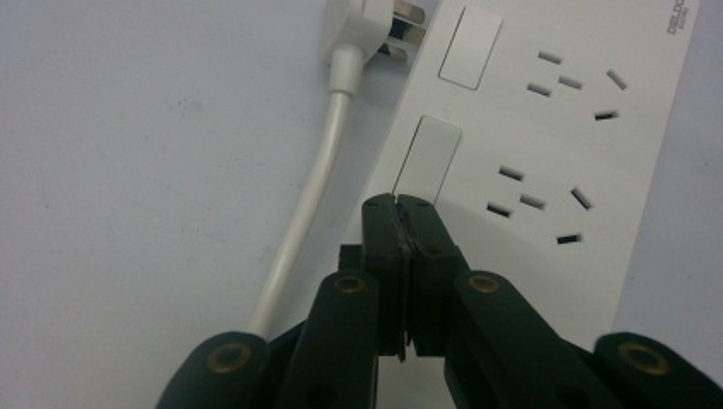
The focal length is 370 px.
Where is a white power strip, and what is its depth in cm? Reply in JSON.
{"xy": [522, 145], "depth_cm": 11.9}
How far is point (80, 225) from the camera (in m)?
0.141
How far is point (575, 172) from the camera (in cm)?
11.7
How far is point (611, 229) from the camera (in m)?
0.114
